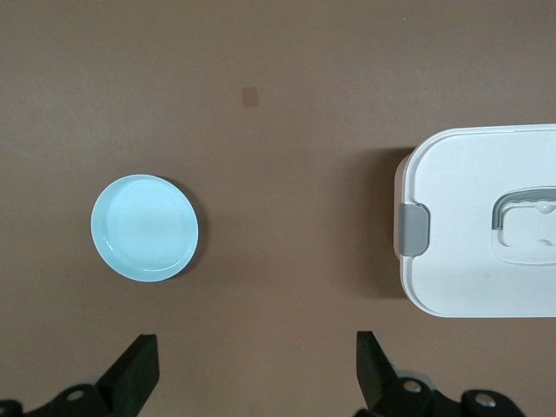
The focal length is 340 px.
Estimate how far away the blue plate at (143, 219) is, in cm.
59.0
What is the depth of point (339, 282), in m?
0.580
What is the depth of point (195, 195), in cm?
57.0
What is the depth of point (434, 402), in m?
0.099
